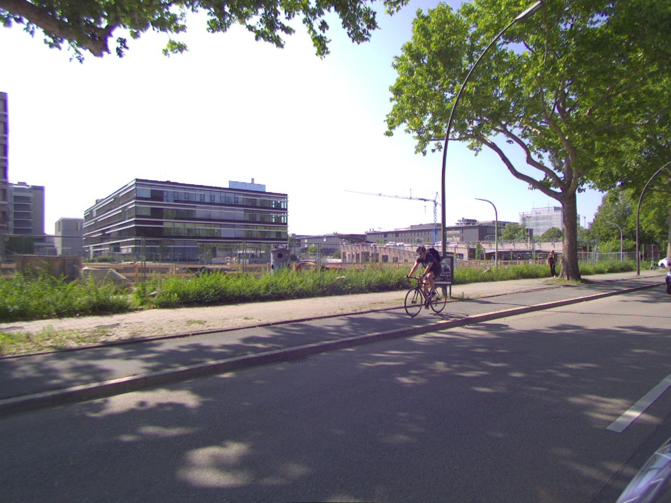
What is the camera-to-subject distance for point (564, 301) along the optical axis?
1394 centimetres

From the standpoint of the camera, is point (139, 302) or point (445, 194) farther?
point (445, 194)

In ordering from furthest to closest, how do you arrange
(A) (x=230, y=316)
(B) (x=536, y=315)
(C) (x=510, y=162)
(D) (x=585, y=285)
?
(C) (x=510, y=162) → (D) (x=585, y=285) → (B) (x=536, y=315) → (A) (x=230, y=316)

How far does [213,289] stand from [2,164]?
7797 centimetres

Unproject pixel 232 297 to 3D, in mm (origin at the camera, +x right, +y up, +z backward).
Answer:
(-3041, -1305, -12221)

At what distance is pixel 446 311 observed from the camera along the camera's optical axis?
10.7 meters

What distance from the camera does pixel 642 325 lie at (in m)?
9.15

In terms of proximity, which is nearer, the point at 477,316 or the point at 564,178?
the point at 477,316

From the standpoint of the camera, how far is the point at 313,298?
13.1 m

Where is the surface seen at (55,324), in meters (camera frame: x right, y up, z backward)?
(-5.56, -1.39, -8.27)

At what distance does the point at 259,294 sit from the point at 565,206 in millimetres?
17262

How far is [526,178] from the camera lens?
75.8 ft

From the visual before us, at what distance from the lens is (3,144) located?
2708 inches

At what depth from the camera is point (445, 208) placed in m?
14.0

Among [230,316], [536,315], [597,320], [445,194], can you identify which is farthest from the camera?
[445,194]

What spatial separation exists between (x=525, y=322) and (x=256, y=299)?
7.48 meters

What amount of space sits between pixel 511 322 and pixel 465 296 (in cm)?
417

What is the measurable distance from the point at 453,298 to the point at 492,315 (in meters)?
2.68

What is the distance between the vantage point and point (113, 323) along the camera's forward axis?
8.12 metres

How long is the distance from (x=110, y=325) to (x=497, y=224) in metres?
22.2

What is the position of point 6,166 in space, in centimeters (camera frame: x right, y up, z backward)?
(-5858, 1457, -7369)

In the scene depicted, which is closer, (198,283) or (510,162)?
(198,283)

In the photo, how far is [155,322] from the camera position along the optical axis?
8.52 m
